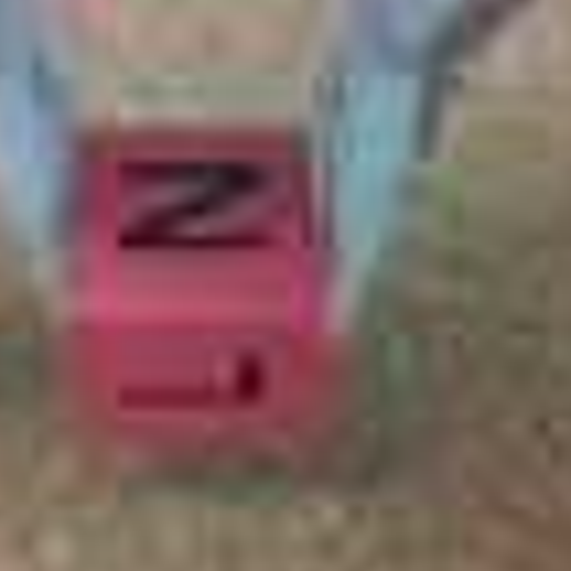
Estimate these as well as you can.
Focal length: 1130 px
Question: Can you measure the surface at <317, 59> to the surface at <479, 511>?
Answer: approx. 10.1 centimetres

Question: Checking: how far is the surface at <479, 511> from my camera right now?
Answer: approx. 19.3 centimetres

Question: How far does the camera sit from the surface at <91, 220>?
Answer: approx. 16.1 centimetres

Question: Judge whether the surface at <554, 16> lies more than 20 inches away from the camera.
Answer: nope

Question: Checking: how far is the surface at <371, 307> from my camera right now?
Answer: approx. 21.2 centimetres

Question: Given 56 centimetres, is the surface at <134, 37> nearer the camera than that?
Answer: yep

